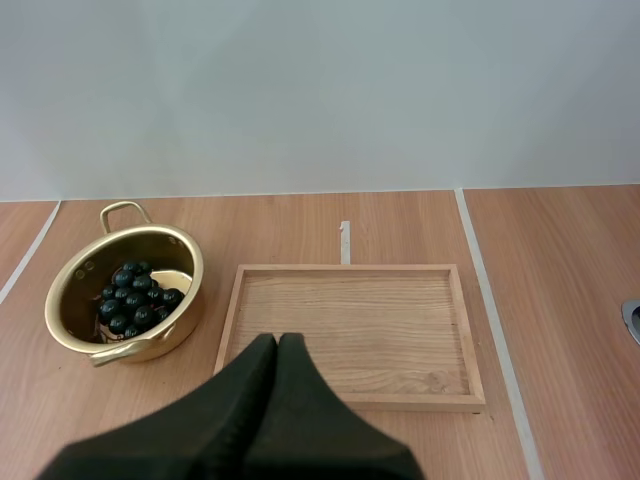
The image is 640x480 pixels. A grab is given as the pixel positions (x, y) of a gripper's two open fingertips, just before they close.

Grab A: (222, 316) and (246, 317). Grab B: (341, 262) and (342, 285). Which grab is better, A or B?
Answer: B

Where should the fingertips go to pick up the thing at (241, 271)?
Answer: [[357, 291], [364, 257]]

